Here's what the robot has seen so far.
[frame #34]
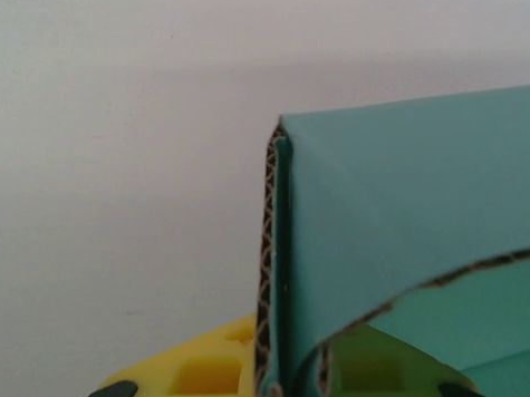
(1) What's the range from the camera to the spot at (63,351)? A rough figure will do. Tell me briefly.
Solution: The depth of the spot at (63,351) is 0.14 metres.
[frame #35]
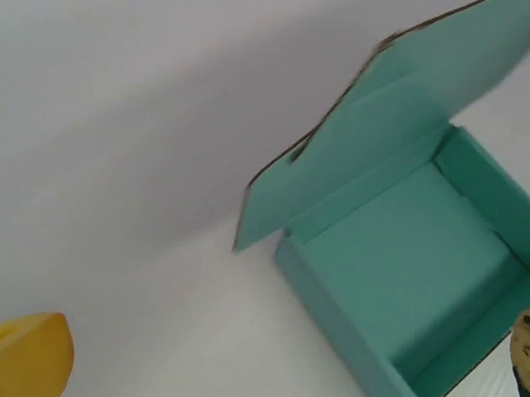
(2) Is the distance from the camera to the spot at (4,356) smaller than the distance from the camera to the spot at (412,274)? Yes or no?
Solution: Yes.
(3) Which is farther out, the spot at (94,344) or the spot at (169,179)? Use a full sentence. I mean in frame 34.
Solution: Looking at the spot at (94,344) and the spot at (169,179), the one further back is the spot at (169,179).
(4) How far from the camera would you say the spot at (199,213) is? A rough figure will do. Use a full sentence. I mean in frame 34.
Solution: The spot at (199,213) has a depth from the camera of 0.16 metres.
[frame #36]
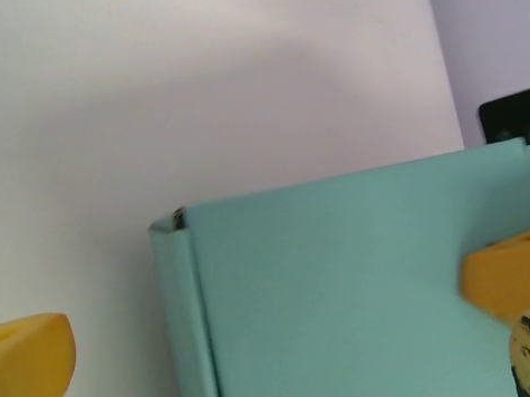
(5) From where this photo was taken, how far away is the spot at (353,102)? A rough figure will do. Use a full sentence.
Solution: The z-distance from the camera to the spot at (353,102) is 0.33 metres.
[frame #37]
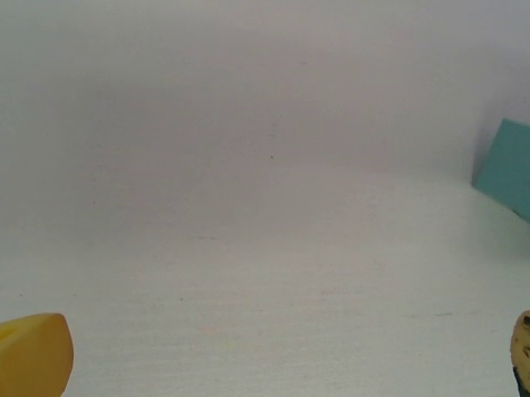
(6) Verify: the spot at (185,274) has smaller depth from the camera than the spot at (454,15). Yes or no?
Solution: Yes.
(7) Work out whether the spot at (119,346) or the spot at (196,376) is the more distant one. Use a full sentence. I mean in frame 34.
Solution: From the camera's viewpoint, the farther of the spot at (119,346) and the spot at (196,376) is the spot at (119,346).
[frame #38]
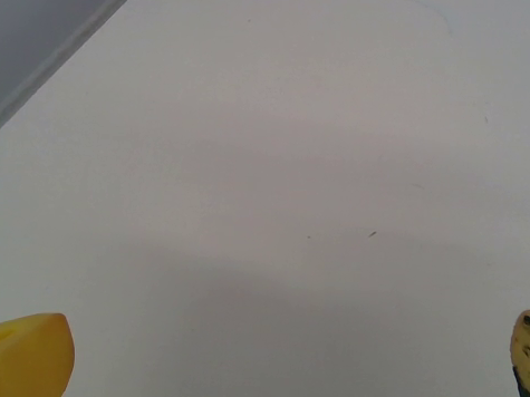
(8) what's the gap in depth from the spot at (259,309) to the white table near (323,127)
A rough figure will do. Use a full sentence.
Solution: Depth-wise, the white table near (323,127) exceeds the spot at (259,309) by 0.06 metres.
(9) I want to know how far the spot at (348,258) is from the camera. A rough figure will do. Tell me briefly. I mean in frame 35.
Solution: The spot at (348,258) sits 0.27 metres from the camera.
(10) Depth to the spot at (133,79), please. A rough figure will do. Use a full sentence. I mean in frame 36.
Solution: The range from the camera to the spot at (133,79) is 0.17 metres.
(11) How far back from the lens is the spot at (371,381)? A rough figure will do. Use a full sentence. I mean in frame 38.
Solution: Seen from the camera, the spot at (371,381) lies at a depth of 0.17 metres.
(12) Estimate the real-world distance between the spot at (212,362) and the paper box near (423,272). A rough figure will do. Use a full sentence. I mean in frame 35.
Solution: Between the spot at (212,362) and the paper box near (423,272), the distance is 0.14 metres.
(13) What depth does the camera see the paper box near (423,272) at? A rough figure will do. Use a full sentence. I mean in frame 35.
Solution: Along the camera's viewing axis, the paper box near (423,272) is 0.28 metres out.
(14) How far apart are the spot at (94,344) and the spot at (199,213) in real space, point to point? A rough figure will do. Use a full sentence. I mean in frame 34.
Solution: The straight-line distance between the spot at (94,344) and the spot at (199,213) is 0.05 metres.
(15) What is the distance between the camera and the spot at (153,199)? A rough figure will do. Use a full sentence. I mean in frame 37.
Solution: The distance between the camera and the spot at (153,199) comes out to 0.18 metres.
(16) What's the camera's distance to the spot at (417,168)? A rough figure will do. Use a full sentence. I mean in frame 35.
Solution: The spot at (417,168) lies at roughly 0.31 metres from the camera.
